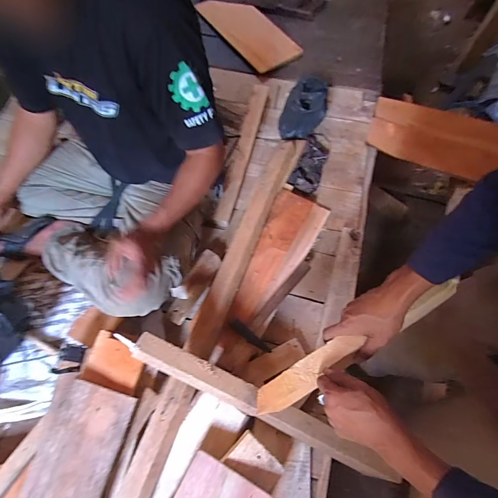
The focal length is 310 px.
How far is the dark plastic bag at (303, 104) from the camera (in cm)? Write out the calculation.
Edges: (316, 77), (291, 140)
Real span ~ 21.8 cm
Span in pixels = sqrt((316 - 291)**2 + (140 - 77)**2) = 68 px
Distance from the camera = focal length * real span / span in pixels = 310 * 21.8 / 68 = 99.4 cm
